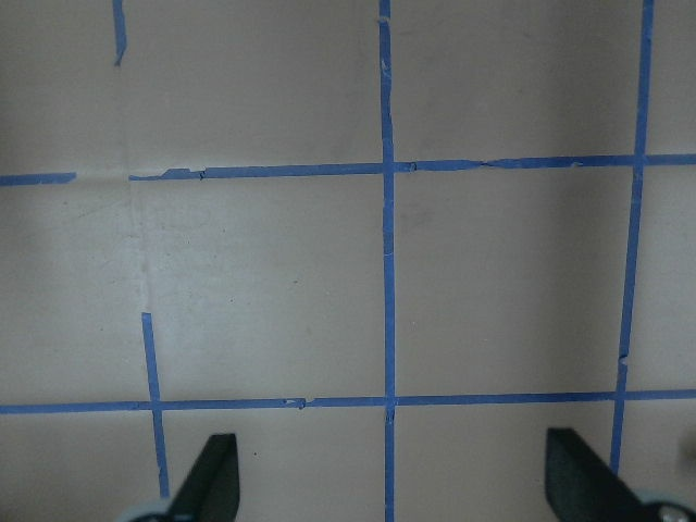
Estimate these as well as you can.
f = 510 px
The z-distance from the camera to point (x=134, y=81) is 47 cm.
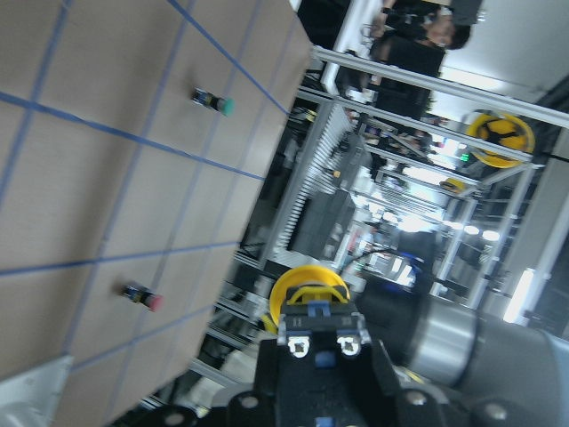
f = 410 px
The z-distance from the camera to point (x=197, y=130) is 93 cm.
